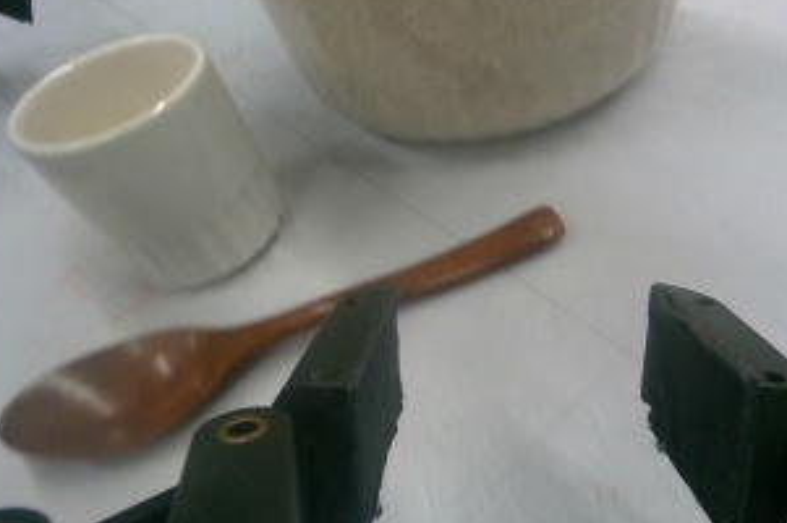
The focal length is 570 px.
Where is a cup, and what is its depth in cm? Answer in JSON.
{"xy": [129, 132], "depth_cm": 16.0}
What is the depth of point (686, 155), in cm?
21.3
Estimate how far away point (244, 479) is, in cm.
6.1
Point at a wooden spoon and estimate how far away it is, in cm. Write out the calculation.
Pixel: (124, 396)
Edges: (6, 444), (560, 222)
Apparent span = √((560 − 6)² + (444 − 222)²) = 597 px
Physical span ≈ 19.5 cm
Depth = focal length × physical span / apparent span = 570 × 19.5 / 597 = 18.6 cm
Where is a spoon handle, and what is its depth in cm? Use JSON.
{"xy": [532, 231], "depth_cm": 19.6}
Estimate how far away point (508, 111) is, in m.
0.206
